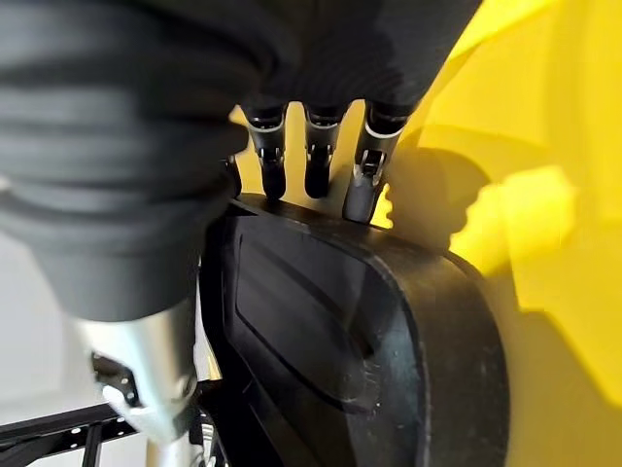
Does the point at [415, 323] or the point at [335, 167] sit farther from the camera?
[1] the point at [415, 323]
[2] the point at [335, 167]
[2] the point at [335, 167]
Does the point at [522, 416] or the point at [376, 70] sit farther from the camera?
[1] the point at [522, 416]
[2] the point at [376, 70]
[1] the point at [522, 416]
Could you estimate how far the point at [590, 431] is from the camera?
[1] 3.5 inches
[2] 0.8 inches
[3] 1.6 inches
[1] 3.5 inches
